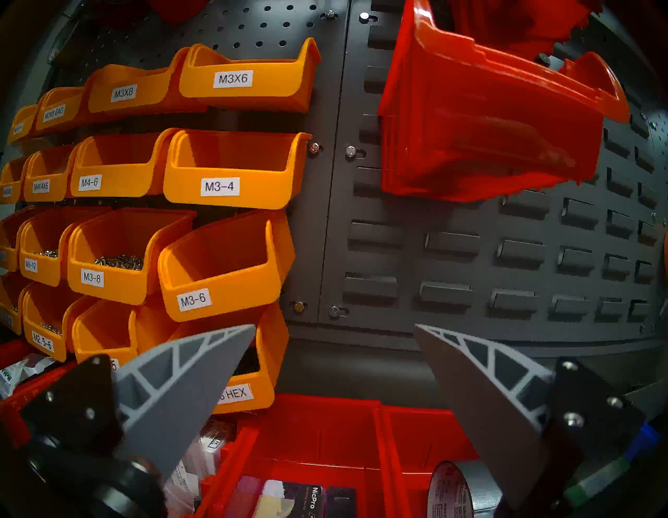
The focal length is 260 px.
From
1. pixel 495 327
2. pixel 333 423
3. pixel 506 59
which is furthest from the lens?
pixel 495 327

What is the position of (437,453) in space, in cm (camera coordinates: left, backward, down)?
(-9.9, -21.6, 18.4)

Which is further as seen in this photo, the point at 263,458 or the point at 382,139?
the point at 382,139

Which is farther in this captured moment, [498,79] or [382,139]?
[382,139]

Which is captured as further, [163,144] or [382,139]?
[382,139]

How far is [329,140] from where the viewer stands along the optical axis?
0.769 ft

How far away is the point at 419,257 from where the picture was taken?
9.38 inches

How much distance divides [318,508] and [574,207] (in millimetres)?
367

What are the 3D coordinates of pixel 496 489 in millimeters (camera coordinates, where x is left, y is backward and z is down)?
(-101, -120, 142)

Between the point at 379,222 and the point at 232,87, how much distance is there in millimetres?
161

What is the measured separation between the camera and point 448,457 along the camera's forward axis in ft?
0.71

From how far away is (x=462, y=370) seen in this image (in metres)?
0.08

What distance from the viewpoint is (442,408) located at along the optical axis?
23.7 cm

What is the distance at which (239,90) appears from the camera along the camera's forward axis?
0.517 ft

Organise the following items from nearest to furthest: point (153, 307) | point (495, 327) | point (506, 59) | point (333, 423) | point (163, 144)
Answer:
point (506, 59)
point (163, 144)
point (153, 307)
point (333, 423)
point (495, 327)

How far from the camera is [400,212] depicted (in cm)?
23.6

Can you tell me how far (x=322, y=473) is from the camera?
0.695 ft

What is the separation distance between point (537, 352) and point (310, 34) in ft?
1.35

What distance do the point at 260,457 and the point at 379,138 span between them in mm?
292

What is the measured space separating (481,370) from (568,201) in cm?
27.3

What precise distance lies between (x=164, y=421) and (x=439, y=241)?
0.24 m

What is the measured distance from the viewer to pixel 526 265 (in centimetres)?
23.3

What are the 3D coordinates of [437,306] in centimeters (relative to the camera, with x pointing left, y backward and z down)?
(-10.2, -24.1, 4.4)
